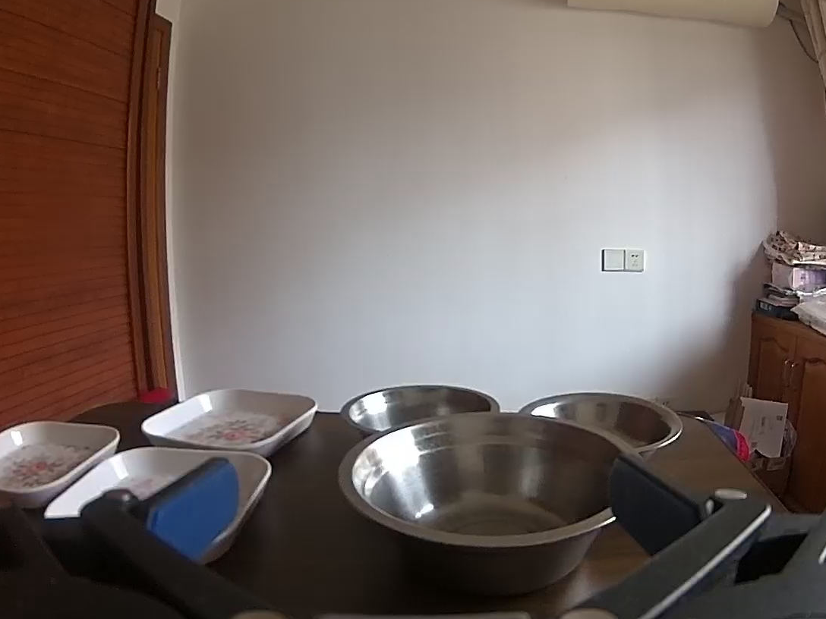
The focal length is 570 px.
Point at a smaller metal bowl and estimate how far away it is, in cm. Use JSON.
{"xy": [379, 412], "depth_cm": 49.6}
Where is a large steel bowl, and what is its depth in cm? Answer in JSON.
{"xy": [493, 504], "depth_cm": 36.4}
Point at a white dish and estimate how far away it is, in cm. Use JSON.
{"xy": [219, 419], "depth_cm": 54.8}
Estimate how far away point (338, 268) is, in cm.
219.6
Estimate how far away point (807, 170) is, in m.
1.809
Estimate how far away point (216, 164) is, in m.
2.207
